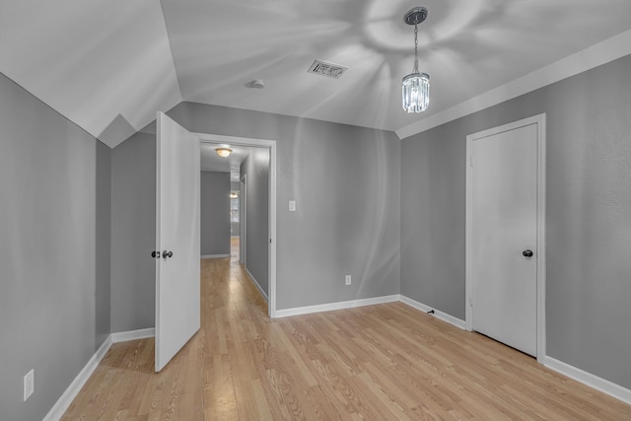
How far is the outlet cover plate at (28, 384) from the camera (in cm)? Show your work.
Endpoints: (28, 371), (28, 398)
True span ≈ 14.1 cm
Apparent span = 398 - 371 = 27 px
Focal length ≈ 280 px
Depth = focal length · true span / apparent span = 280 · 14.1 / 27 = 146.2 cm
